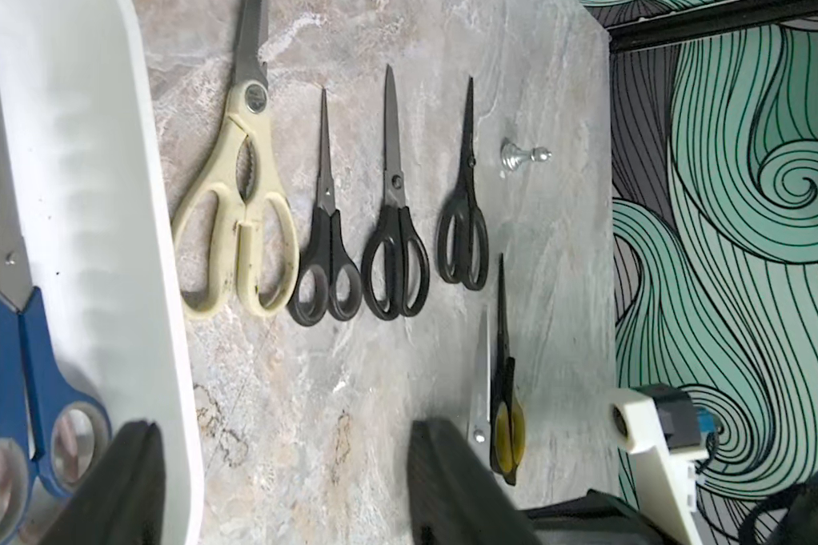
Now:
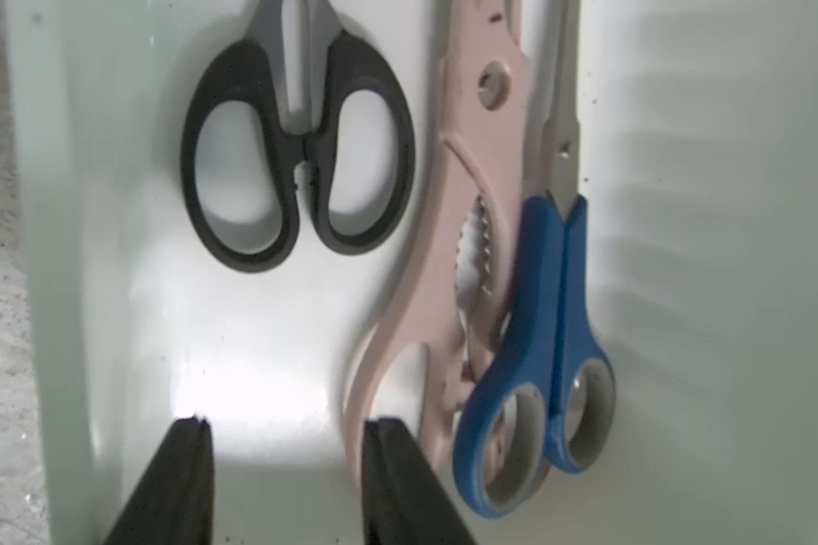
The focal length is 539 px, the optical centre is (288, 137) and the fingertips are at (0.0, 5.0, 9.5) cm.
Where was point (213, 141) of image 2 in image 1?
out of view
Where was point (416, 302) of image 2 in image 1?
out of view
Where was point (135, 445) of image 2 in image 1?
out of view
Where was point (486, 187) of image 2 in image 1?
out of view
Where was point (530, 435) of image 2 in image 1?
[18, 481]
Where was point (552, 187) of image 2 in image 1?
[3, 287]
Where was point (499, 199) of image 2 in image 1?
out of view
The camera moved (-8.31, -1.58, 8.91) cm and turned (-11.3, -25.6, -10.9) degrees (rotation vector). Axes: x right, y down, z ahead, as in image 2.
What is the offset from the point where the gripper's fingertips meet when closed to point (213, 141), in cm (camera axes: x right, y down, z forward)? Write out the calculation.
Match in image 1: out of view, so can't triangulate
Depth ≈ 12.7 cm
Right of the camera = (x − centre x) × depth ÷ focal length = (213 − 288) × 12.7 ÷ 539 = -1.8 cm
Down from the camera = (y − centre y) × depth ÷ focal length = (141 − 137) × 12.7 ÷ 539 = 0.1 cm
Offset = (right, down, depth) − fingertips = (-1.8, 0.1, 12.7) − (0.0, 5.0, 9.5) = (-1.8, -4.9, 3.2) cm
If I closed now, would that point be between the fingertips? no
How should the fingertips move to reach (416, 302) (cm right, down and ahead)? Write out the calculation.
Match in image 1: out of view, so can't triangulate
Depth ≈ 14.1 cm
Right of the camera ≈ 3.4 cm
Down from the camera ≈ 4.0 cm
Offset = (right, down, depth) − fingertips = (3.4, 4.0, 14.1) − (0.0, 5.0, 9.5) = (3.4, -1.0, 4.6) cm
If I closed now, would that point be between the fingertips? no
